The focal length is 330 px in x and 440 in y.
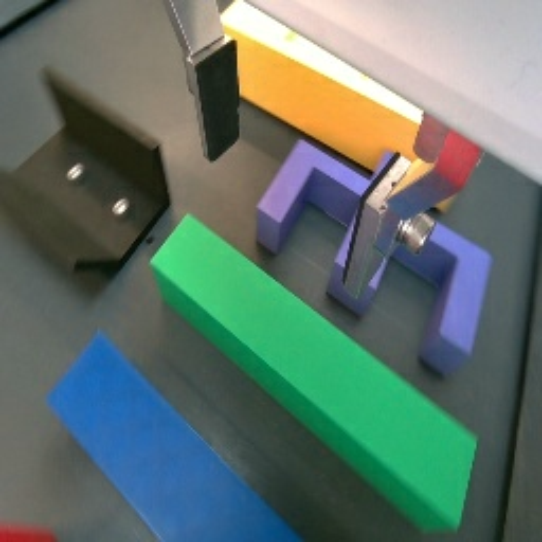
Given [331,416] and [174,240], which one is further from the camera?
[174,240]

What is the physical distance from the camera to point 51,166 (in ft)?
0.899

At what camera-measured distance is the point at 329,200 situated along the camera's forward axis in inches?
10.59

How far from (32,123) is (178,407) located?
0.819 feet

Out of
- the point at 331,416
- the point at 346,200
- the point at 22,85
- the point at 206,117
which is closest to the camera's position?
the point at 206,117

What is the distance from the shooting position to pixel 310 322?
19.7 centimetres

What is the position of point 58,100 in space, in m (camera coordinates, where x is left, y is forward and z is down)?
(0.169, 0.267, -0.104)

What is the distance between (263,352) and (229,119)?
0.096 meters

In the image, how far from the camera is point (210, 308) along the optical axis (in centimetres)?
19.7

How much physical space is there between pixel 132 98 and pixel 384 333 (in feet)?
0.932

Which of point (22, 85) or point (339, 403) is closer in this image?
point (339, 403)

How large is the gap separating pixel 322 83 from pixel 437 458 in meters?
0.221

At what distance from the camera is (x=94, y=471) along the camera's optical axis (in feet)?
0.627

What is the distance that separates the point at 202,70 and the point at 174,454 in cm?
13.5

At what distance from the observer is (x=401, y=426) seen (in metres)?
0.176

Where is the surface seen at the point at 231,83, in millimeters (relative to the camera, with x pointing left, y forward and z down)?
(15, 152, -65)

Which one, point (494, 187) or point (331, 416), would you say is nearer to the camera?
point (331, 416)

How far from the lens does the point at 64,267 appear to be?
24.4 centimetres

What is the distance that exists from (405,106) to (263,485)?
0.756 ft

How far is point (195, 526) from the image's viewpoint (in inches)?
5.97

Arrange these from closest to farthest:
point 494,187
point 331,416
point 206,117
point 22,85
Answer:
point 206,117 → point 331,416 → point 494,187 → point 22,85

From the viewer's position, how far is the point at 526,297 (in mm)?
256

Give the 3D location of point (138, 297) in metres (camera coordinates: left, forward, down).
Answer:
(0.091, 0.238, 0.015)
